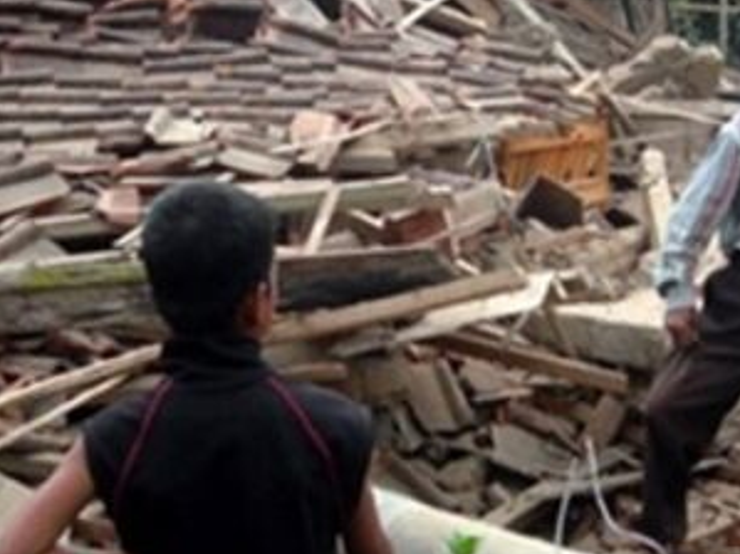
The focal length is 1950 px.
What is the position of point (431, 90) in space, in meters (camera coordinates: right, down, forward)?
(0.27, -0.83, 8.64)

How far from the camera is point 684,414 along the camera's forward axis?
5600 millimetres

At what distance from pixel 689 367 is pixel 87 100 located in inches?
128

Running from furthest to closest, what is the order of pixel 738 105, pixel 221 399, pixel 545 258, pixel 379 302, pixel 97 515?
pixel 738 105 → pixel 545 258 → pixel 379 302 → pixel 97 515 → pixel 221 399

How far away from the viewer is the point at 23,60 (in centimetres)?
843

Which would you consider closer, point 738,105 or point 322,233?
point 322,233

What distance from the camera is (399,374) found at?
258 inches

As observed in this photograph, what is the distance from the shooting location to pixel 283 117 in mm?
7765

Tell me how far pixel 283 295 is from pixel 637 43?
29.1 feet

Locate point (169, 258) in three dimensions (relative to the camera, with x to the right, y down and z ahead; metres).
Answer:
(-0.30, -0.03, 2.95)

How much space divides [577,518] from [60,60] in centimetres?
333

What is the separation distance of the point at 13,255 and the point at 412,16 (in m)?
4.49

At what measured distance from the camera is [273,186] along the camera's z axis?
21.9 ft

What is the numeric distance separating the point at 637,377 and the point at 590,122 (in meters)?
2.50

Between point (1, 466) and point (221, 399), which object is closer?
point (221, 399)

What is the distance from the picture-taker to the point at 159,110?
7540mm

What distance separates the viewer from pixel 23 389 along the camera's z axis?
6.02 m

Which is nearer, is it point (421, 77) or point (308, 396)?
point (308, 396)

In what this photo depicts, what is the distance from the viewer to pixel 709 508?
673cm

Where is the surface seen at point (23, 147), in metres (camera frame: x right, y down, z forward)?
(-1.30, -0.49, 7.30)

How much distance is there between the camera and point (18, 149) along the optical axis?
725cm

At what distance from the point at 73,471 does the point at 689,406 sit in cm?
291

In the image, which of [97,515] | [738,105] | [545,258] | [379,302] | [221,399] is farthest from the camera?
[738,105]
